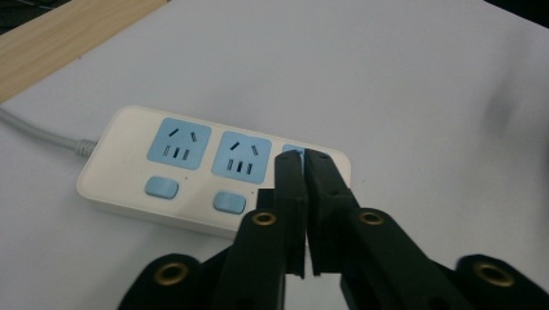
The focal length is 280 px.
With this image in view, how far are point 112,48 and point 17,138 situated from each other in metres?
0.11

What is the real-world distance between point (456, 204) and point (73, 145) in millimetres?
289

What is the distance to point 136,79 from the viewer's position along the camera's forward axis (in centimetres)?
24.2

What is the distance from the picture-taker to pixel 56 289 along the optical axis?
163 mm

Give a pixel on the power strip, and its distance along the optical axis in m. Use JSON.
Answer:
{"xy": [187, 169], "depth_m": 0.177}

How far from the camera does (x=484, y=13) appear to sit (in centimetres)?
36.1

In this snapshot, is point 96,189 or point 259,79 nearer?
point 96,189

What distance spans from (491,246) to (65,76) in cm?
36.7

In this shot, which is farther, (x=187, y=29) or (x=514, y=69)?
(x=514, y=69)

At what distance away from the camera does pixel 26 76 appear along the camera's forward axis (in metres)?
0.24

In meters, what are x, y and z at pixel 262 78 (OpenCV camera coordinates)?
(-0.012, -0.072, 0.261)

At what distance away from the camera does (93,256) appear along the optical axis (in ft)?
0.57

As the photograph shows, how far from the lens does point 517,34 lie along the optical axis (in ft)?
1.14

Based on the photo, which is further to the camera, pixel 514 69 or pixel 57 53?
pixel 514 69

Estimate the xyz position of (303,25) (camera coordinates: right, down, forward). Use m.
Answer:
(0.031, -0.141, 0.303)

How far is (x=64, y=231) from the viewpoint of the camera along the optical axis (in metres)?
0.18

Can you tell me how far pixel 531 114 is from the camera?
0.935 feet

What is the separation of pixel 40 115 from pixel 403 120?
302mm
